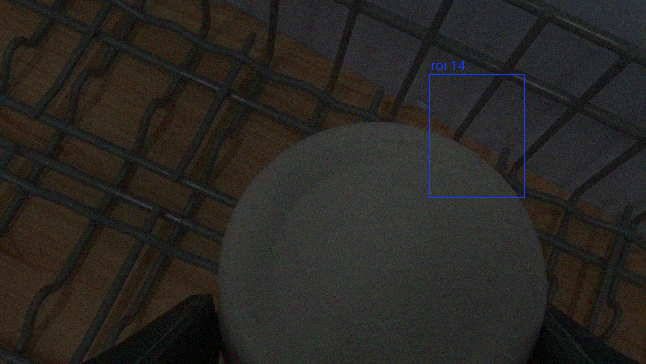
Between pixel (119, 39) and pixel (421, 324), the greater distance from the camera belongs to pixel (119, 39).
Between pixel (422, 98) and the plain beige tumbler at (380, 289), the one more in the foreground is the plain beige tumbler at (380, 289).
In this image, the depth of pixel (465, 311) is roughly 11.2cm.
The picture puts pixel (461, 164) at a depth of 12.4cm.
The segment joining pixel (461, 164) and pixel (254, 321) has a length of 4.8cm.
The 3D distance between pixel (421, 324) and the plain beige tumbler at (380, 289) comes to 0.9cm.
